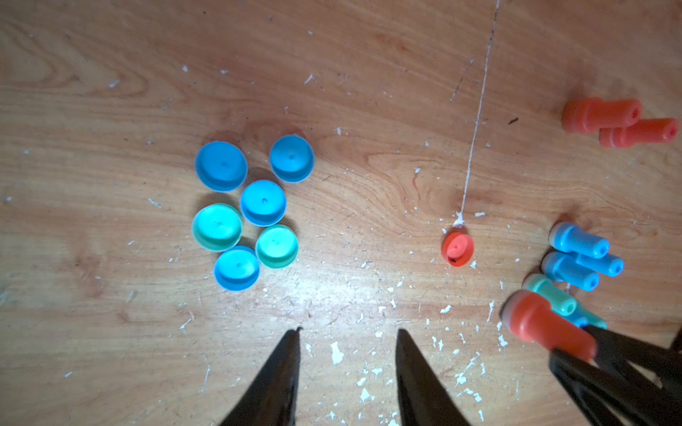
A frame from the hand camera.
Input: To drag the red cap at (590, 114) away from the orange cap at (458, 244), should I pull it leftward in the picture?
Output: no
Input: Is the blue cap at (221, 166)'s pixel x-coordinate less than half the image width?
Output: yes
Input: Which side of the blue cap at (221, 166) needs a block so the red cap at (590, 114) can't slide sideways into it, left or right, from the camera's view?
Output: right
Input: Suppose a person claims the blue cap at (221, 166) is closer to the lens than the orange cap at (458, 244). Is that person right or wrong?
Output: right
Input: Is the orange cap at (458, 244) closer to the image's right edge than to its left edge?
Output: yes
